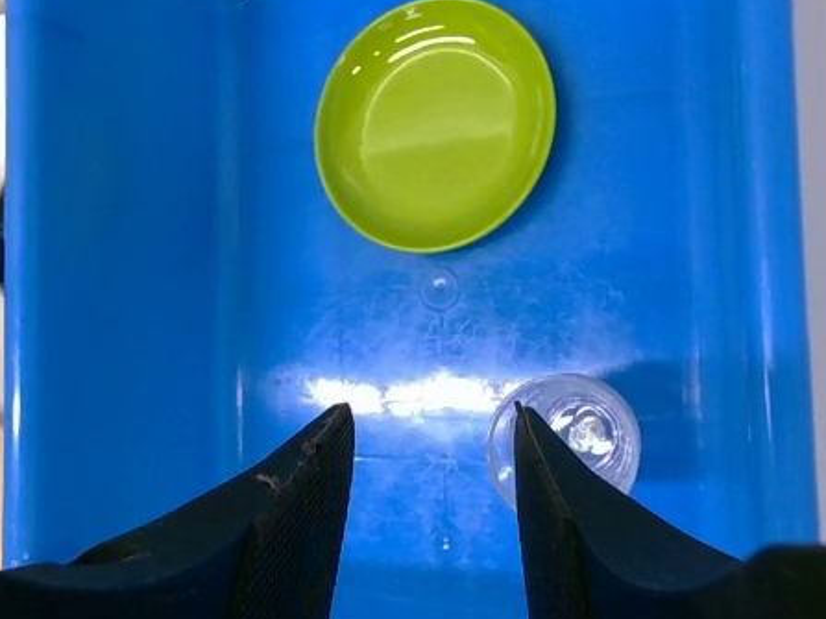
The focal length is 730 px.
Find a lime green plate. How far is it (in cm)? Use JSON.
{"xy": [437, 102], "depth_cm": 43.5}
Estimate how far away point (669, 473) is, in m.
0.390
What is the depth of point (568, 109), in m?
0.416
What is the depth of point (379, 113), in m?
0.448
